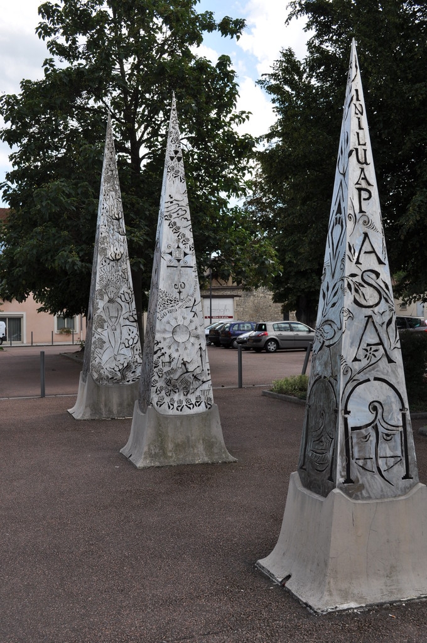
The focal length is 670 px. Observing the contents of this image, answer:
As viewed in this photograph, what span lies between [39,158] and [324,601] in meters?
16.9

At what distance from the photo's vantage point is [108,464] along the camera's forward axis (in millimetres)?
7586

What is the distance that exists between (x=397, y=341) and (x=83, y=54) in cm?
1770

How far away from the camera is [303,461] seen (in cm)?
428

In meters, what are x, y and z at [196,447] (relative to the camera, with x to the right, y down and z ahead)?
(-0.20, 1.43, 7.61)

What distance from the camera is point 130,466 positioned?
7461 mm

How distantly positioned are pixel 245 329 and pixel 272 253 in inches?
668

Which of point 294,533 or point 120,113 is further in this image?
point 120,113

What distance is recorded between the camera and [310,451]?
4.21 m

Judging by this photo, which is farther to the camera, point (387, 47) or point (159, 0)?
point (159, 0)

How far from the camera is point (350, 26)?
451 inches

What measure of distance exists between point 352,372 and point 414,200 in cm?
614

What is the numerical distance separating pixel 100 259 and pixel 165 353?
4.02 m

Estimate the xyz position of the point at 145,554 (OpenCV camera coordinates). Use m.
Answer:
(-0.47, 1.62, 4.67)

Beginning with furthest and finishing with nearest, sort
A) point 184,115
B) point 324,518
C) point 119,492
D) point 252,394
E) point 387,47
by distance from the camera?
point 184,115 > point 252,394 > point 387,47 > point 119,492 > point 324,518

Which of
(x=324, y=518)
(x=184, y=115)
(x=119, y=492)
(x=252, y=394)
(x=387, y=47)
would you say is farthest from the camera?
(x=184, y=115)

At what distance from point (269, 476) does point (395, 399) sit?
315 cm

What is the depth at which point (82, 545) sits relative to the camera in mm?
4863

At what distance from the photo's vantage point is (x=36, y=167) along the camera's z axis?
1856 cm

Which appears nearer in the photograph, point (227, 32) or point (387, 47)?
point (387, 47)

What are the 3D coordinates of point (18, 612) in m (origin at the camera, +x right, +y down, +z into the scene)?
(-1.09, 1.63, 3.74)

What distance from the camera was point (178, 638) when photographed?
339 cm

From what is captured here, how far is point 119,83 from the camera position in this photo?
60.1 ft
